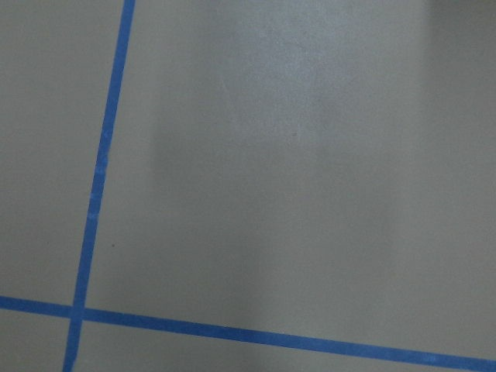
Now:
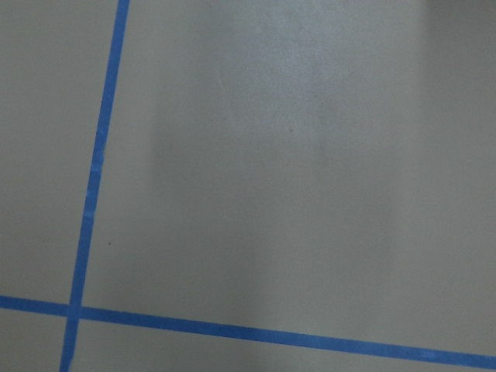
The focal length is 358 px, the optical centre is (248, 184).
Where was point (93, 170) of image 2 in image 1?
[97, 172]
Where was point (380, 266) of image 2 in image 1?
[382, 269]
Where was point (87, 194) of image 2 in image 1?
[91, 196]
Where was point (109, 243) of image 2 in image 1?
[113, 245]
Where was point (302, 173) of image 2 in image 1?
[305, 176]
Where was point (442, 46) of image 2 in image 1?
[444, 52]
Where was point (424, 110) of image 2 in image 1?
[426, 115]
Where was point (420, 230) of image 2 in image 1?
[422, 234]
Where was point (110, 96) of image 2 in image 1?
[115, 99]
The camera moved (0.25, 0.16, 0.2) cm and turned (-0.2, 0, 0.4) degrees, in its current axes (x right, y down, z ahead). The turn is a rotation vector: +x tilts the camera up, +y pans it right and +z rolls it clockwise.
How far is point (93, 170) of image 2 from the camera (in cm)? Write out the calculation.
Same point in image 1: (97, 172)
Lens distortion: small
Without the rotation = (97, 172) rotated by (0.2, 0, -0.4) degrees = (97, 172)
Shift in x = 97 − 93 = 4 px, too small to triangulate
Estimated depth ≈ 29.6 cm
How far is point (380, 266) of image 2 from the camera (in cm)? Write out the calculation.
Same point in image 1: (382, 269)
Lens distortion: small
Without the rotation = (382, 269) rotated by (0.2, 0, -0.4) degrees = (382, 267)
Shift in x = 382 − 380 = 2 px, too small to triangulate
Estimated depth ≈ 28.5 cm
